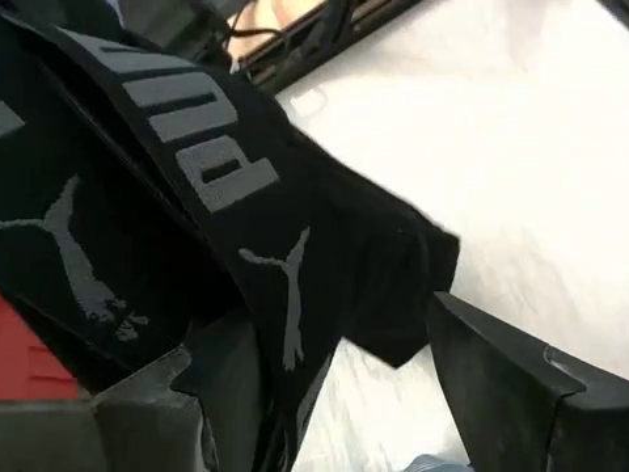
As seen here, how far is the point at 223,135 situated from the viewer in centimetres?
10.4

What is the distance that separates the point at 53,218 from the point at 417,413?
0.304 meters

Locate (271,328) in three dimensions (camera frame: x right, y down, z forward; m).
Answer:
(-0.009, 0.020, 0.094)

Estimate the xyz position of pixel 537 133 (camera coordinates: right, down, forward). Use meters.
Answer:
(0.188, -0.087, 0.358)

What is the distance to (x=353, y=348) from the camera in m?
0.364

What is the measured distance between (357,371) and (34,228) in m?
0.306

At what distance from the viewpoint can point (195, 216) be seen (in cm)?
8.9

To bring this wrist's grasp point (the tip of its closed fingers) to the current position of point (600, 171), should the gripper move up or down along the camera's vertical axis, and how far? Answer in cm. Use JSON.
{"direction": "up", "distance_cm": 7.0}

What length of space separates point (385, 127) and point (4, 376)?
1.474 ft

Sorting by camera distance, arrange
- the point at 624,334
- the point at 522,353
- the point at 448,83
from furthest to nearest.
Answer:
the point at 448,83, the point at 624,334, the point at 522,353

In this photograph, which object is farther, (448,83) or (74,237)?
(448,83)

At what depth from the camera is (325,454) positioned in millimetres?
343

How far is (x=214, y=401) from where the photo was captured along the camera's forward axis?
6.0 centimetres

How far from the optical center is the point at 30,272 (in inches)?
3.45

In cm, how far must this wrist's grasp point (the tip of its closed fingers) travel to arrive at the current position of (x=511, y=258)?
26.7

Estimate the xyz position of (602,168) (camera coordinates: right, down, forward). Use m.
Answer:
(0.222, -0.052, 0.327)

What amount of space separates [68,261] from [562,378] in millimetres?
96

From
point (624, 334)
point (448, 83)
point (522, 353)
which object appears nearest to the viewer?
point (522, 353)

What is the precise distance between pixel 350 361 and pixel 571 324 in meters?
0.170

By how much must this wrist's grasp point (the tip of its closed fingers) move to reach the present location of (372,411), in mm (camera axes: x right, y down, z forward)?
(37, 120, 230)

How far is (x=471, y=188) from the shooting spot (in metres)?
0.368

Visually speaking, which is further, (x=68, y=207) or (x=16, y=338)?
(x=16, y=338)

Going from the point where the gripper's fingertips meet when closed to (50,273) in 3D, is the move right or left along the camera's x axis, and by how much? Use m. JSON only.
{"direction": "left", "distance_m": 0.066}

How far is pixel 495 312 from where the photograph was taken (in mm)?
324

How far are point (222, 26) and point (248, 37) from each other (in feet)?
0.257

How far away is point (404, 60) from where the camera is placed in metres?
0.447

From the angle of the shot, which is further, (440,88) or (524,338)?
(440,88)
